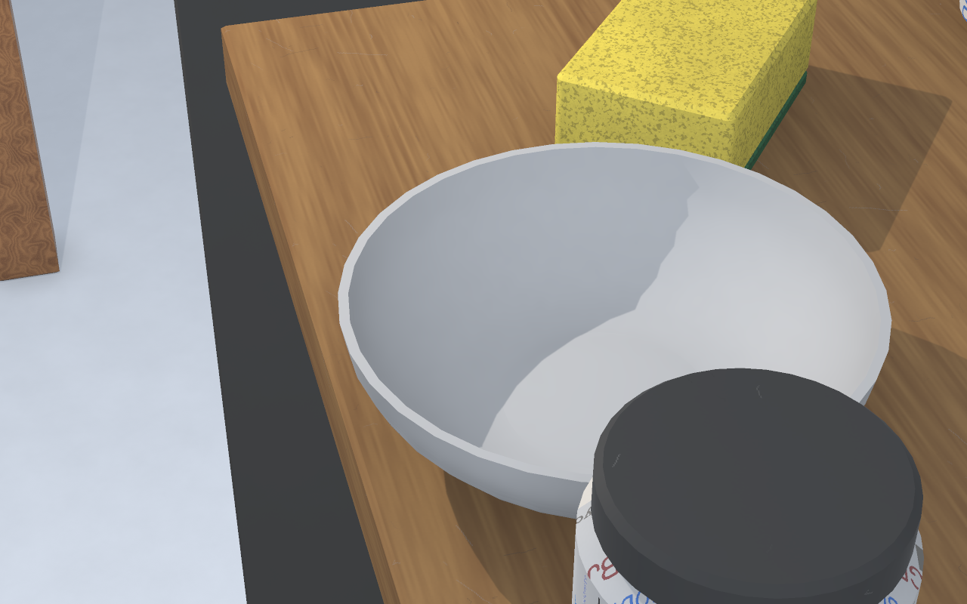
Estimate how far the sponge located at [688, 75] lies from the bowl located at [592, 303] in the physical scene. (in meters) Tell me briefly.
Roughly 0.098 m in a straight line.
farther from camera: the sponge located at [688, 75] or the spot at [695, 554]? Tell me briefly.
Probably the sponge located at [688, 75].
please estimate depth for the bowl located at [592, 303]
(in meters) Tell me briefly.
0.557 m or so.
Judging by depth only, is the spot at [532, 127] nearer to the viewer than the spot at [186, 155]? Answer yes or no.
yes
